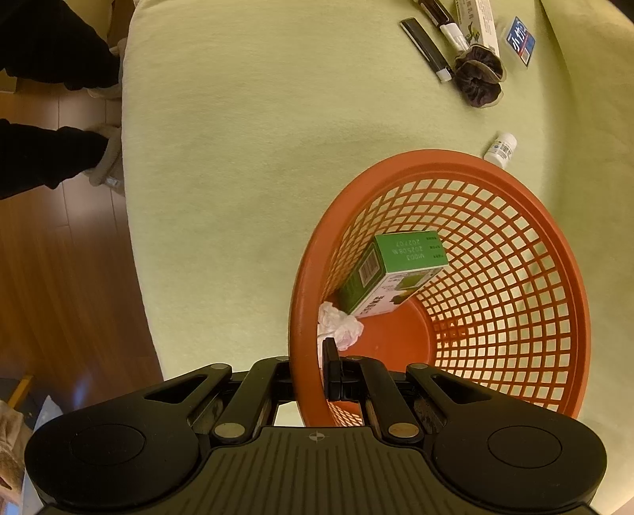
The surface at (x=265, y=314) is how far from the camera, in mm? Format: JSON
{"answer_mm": 247}
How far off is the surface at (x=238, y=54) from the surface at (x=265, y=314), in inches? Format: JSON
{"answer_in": 8.1}
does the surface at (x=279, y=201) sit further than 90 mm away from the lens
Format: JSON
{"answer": true}
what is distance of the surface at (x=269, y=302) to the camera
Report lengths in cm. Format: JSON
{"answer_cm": 24.4}
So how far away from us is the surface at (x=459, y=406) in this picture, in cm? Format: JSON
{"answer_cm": 6.2}
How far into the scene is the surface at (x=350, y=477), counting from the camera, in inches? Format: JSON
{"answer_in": 1.8}
